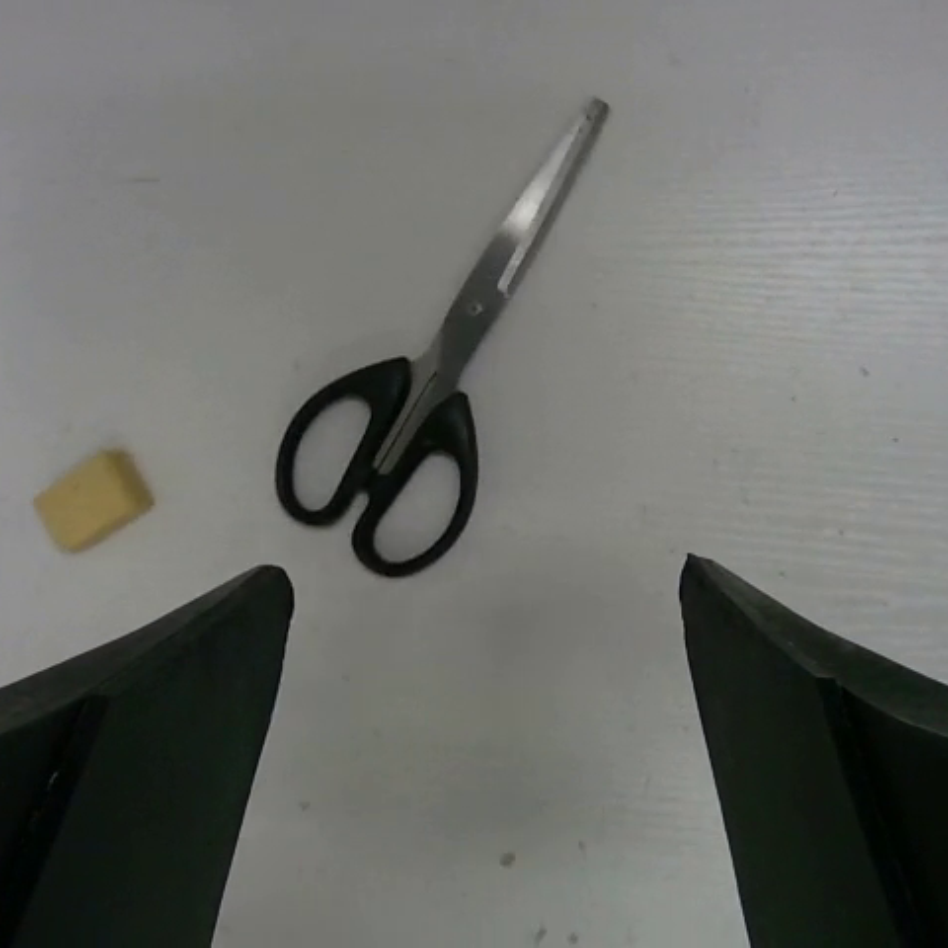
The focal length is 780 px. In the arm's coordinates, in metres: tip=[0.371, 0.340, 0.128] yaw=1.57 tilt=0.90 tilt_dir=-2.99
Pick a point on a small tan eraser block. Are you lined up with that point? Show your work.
Small tan eraser block: pixel (101, 494)
Spot straight below the gripper: (551, 543)
Offset right in the image ≈ -0.146 m
Offset up in the image ≈ 0.017 m
Image right, in the arm's axes = (cos(yaw), sin(yaw)) = (cos(1.57), sin(1.57)) = (0.001, 1.000)
Image up, in the arm's axes = (-sin(yaw), cos(yaw)) = (-1.000, 0.001)
Move = offset right × image right + offset up × image up = -0.146 × (0.001, 1.000) + 0.017 × (-1.000, 0.001) = (-0.017, -0.146) m
Goal = tip + move = (0.371, 0.340) + (-0.017, -0.146) = (0.354, 0.194) m
Length of the move = √((-0.017)² + (-0.146)²) = 0.147 m
Lined up (within 0.02 m)? 0.147 ≥ 0.02, so no
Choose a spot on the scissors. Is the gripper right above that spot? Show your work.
Scissors: pixel (421, 415)
Spot straight below the gripper: (551, 543)
Offset right in the image ≈ -0.039 m
Offset up in the image ≈ 0.040 m
Image right, in the arm's axes = (cos(yaw), sin(yaw)) = (cos(1.57), sin(1.57)) = (0.001, 1.000)
Image up, in the arm's axes = (-sin(yaw), cos(yaw)) = (-1.000, 0.001)
Move = offset right × image right + offset up × image up = -0.039 × (0.001, 1.000) + 0.040 × (-1.000, 0.001) = (-0.040, -0.039) m
Goal = tip + move = (0.371, 0.340) + (-0.040, -0.039) = (0.331, 0.301) m
Length of the move = √((-0.040)² + (-0.039)²) = 0.056 m
Lined up (within 0.02 m)? 0.056 ≥ 0.02, so no
